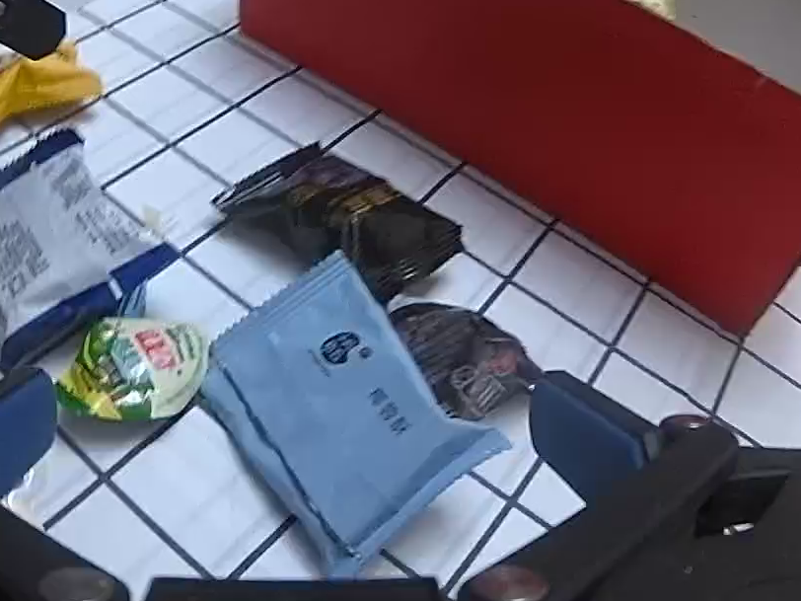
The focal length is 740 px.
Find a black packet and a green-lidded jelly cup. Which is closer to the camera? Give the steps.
Black packet: at (347, 219), depth ~ 23.8 cm
Green-lidded jelly cup: at (135, 367), depth ~ 20.9 cm
Compare the depths: 20.9 < 23.8
Closer to the camera: green-lidded jelly cup
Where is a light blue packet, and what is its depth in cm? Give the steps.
Position in the image: (347, 412)
Opposite edges: (261, 480), (408, 352)
Size in the image = sqrt((408 - 261)**2 + (480 - 352)**2) = 195 px
Actual size ~ 5.4 cm
Distance from the camera = focal length * actual size / size in the image = 740 * 5.4 / 195 = 20.5 cm
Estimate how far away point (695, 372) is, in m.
0.241
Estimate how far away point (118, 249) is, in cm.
22.7
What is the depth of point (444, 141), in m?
0.314
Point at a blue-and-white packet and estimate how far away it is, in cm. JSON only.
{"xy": [41, 249], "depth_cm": 22.7}
